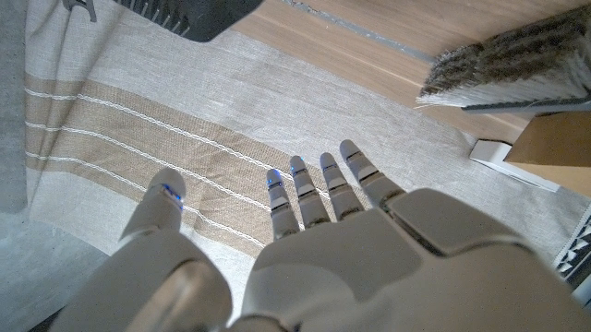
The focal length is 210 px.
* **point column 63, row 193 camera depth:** 0.750 metres
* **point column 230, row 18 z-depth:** 0.257 metres
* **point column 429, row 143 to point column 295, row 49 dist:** 0.378 metres
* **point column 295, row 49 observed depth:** 0.457 metres
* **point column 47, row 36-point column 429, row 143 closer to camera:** point column 429, row 143
